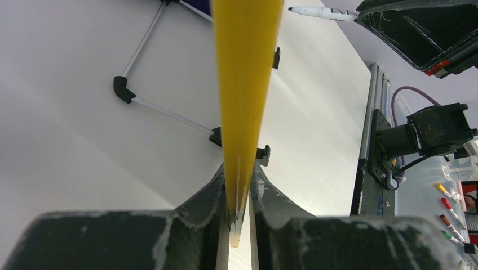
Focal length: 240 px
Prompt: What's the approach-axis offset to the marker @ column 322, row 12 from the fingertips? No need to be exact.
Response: It's 6 inches.

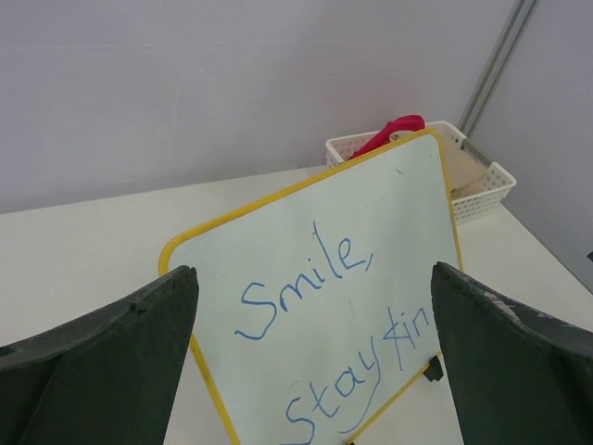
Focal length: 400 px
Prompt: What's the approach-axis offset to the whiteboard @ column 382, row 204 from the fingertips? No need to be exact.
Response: It's 8 inches.

